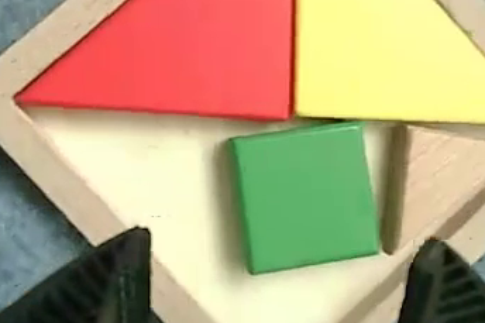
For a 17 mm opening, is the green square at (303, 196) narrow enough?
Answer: no
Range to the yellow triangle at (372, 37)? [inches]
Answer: 6.6 in, roughly.
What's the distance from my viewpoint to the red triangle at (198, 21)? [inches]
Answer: I'd estimate 6.3 in.
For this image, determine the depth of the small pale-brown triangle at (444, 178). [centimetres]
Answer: Approximately 17.1 cm.
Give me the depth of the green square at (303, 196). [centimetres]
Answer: Approximately 16.4 cm.
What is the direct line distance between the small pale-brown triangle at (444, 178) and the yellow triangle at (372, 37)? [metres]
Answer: Best guess: 0.043 m.
